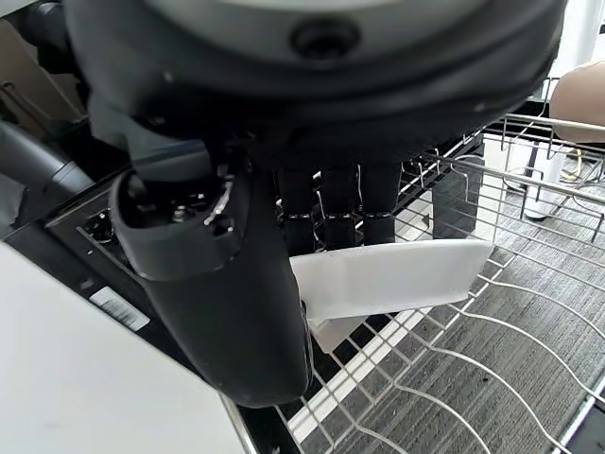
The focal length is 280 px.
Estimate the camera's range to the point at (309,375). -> approximately 104mm
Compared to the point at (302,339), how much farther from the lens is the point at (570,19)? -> approximately 396mm
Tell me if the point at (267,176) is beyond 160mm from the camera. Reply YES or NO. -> NO
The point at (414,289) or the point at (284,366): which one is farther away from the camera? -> the point at (414,289)
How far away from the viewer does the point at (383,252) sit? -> approximately 111mm
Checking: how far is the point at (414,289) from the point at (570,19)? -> approximately 684mm
